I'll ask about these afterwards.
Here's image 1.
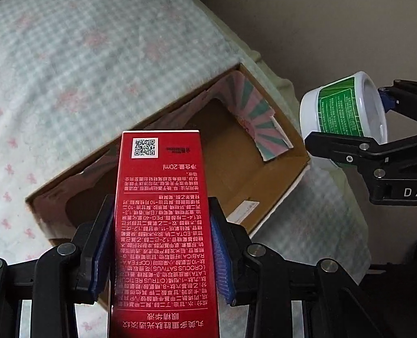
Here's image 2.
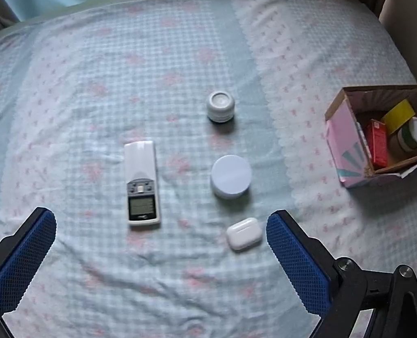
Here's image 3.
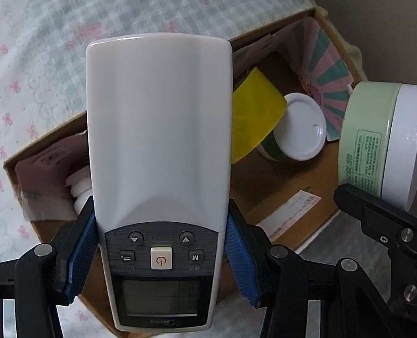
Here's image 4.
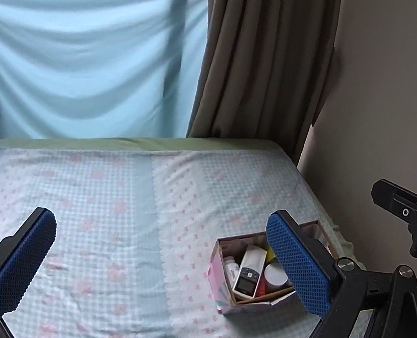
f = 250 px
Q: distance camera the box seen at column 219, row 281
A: About 54.6 centimetres
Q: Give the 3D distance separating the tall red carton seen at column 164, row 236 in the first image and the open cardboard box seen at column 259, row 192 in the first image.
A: About 25.5 centimetres
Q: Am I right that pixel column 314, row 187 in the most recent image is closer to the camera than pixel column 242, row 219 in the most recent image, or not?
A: No
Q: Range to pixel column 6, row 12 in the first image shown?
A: About 28.8 centimetres
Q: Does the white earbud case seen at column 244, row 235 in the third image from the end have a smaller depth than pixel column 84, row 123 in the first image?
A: No
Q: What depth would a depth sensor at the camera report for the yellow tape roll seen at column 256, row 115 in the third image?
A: About 19.2 centimetres
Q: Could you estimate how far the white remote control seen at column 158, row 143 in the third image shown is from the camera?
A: About 8.8 centimetres
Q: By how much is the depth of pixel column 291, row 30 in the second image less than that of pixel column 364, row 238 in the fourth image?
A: 23.6 centimetres
